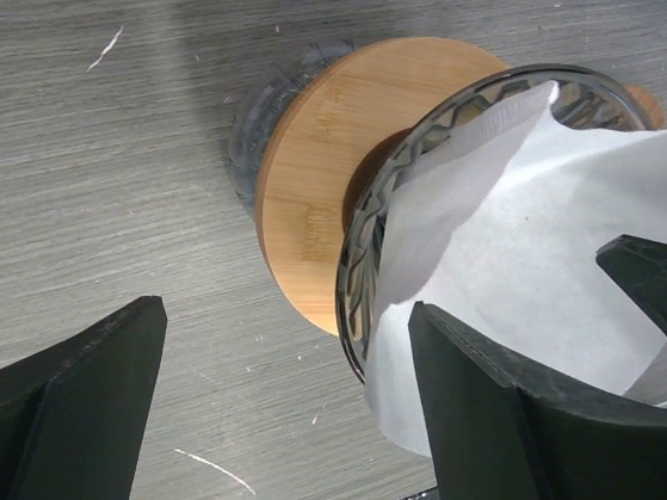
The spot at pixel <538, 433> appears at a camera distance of 75 millimeters.
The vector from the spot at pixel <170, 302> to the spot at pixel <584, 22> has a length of 300 millimeters.
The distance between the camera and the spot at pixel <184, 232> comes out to 278 millimeters.
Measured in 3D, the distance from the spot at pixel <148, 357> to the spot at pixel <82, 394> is 42 millimeters.
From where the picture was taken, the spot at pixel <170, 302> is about 291 millimeters away.
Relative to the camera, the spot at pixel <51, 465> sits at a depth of 78 millimeters.
